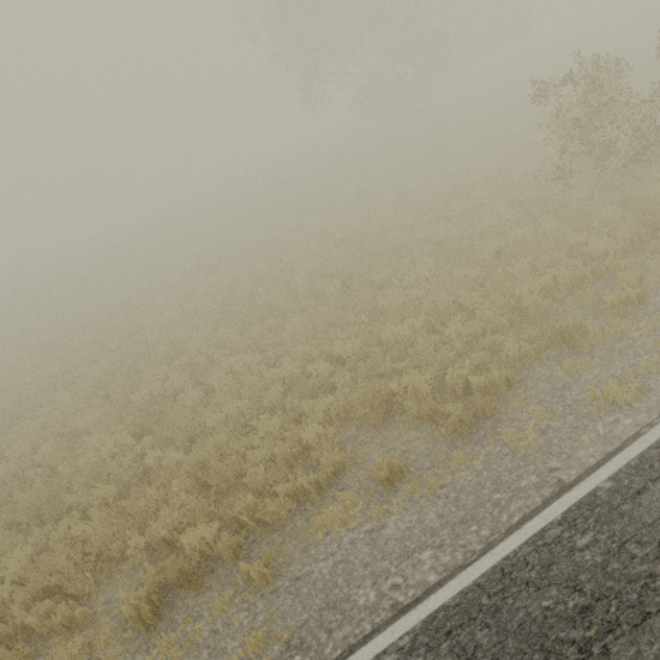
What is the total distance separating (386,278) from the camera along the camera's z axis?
1312 cm

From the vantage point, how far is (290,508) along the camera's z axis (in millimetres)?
6795

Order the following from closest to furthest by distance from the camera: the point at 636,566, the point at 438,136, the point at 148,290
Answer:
the point at 636,566 < the point at 148,290 < the point at 438,136

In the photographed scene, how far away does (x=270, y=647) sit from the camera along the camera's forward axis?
17.2 feet

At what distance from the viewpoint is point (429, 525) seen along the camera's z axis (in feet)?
19.2

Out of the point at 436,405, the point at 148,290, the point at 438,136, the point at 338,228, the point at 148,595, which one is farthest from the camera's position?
the point at 438,136

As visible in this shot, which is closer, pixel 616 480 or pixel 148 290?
pixel 616 480

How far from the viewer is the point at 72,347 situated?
17.9 metres

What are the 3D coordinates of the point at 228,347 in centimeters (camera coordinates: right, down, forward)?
(-227, 46, 1292)

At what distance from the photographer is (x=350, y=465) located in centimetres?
743

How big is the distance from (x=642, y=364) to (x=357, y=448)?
3.93 meters

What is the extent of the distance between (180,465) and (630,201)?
10720 mm

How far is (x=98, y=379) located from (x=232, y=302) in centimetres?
395

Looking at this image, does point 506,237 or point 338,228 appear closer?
point 506,237

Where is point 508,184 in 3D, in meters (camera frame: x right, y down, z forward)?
(4.91, -3.89, 15.27)

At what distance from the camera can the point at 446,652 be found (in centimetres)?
422

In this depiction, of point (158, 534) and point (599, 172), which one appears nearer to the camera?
point (158, 534)

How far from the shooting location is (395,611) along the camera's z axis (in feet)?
16.3

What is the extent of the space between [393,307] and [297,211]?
13.5 metres
